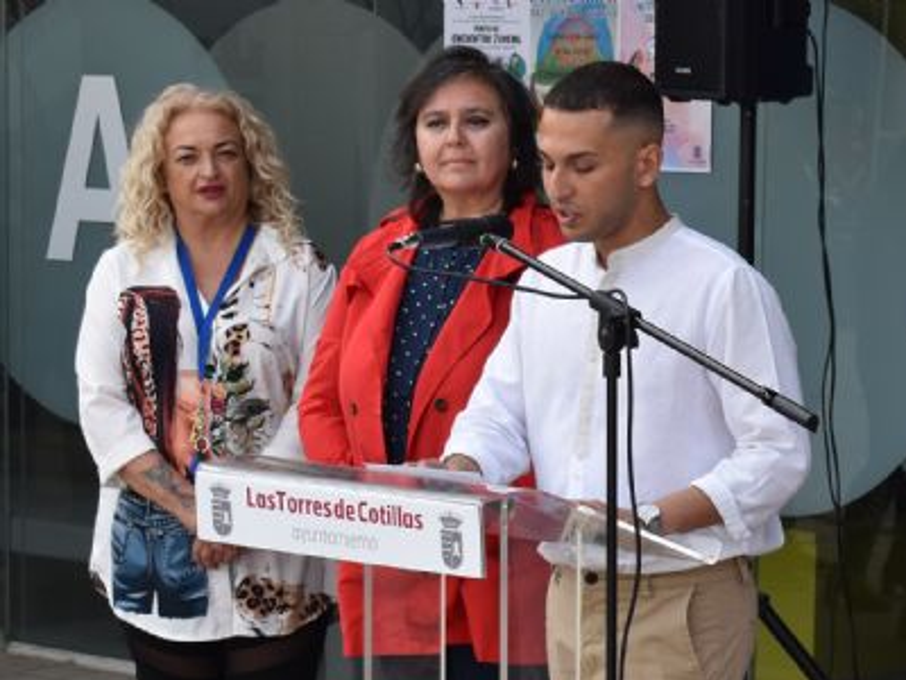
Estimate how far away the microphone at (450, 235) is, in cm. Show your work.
Edges: (389, 246), (513, 229)
True size across the view: about 23.0 cm
Size in pixels = sqrt((513 - 389)^2 + (246 - 229)^2) = 125 px
Focal length: about 3660 px
Distance from the camera = focal length * true size / size in pixels = 3660 * 23.0 / 125 = 673.4 cm
